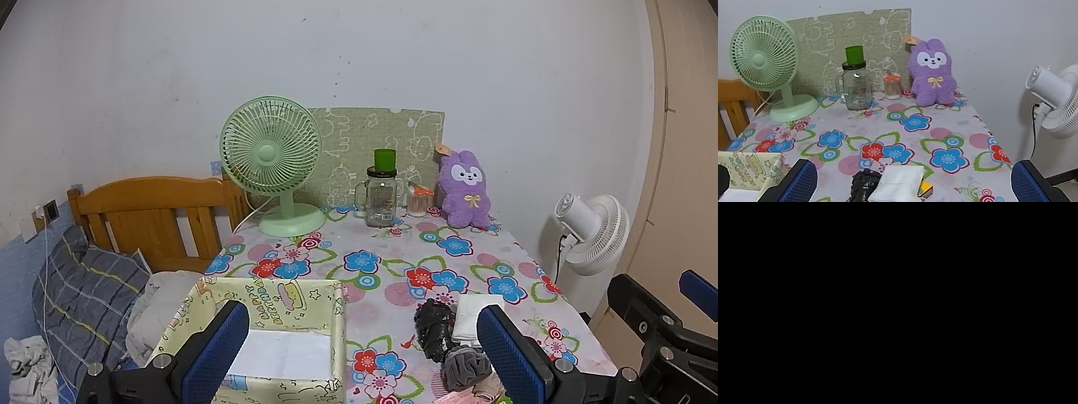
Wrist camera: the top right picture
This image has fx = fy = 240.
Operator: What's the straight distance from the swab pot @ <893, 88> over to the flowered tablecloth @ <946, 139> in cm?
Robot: around 28.1 cm
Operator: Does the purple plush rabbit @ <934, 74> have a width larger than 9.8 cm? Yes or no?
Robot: yes
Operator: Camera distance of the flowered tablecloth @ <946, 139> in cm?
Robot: around 53.7 cm
